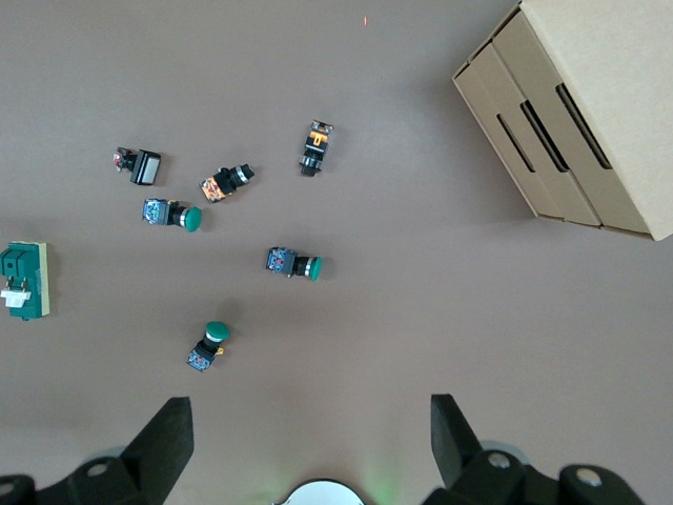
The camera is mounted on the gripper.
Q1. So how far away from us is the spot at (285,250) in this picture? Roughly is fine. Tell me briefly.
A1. 611 mm.

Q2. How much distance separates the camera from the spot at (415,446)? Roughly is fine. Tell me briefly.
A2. Looks like 684 mm.

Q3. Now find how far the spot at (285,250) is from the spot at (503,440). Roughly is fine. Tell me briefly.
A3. Approximately 480 mm.

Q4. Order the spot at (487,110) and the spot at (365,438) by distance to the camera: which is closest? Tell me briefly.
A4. The spot at (487,110), it seems.

